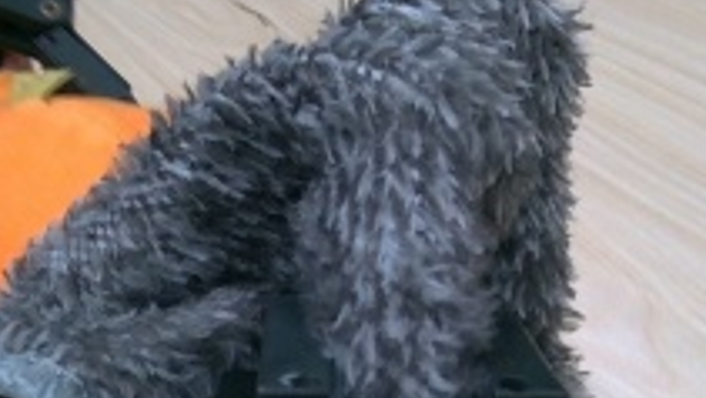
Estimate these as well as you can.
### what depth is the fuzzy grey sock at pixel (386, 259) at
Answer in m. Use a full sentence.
The camera sees the fuzzy grey sock at pixel (386, 259) at a depth of 0.078 m.

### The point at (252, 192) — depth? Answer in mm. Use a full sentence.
The z-distance from the camera to the point at (252, 192) is 91 mm.

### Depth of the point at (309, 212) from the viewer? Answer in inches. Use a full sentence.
The range from the camera to the point at (309, 212) is 3.4 in.

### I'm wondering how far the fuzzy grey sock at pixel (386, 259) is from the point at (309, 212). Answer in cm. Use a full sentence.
The 3D distance between the point at (309, 212) and the fuzzy grey sock at pixel (386, 259) comes to 1.3 cm.

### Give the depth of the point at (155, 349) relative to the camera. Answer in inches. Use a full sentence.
The point at (155, 349) lies at roughly 3.4 in from the camera.

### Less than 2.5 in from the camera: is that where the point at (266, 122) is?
Nope.

